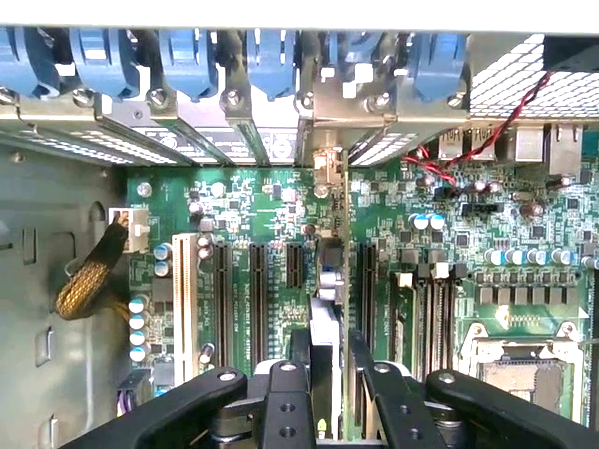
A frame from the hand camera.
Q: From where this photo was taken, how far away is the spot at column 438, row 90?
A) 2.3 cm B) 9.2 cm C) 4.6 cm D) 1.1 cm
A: B
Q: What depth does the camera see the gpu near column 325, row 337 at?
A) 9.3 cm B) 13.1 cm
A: B
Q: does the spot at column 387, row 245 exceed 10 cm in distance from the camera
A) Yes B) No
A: A
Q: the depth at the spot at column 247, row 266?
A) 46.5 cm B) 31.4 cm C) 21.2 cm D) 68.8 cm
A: C
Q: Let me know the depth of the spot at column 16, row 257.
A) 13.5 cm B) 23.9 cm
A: A
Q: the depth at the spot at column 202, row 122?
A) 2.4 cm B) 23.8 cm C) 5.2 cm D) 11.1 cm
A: D
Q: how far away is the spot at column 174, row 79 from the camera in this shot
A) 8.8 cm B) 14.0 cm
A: A
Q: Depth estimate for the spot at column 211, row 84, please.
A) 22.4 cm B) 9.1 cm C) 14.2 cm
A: B
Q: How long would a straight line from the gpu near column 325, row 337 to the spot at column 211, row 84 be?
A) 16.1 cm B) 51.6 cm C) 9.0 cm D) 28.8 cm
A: C
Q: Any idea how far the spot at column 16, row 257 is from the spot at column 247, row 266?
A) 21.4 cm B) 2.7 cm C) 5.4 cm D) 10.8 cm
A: D
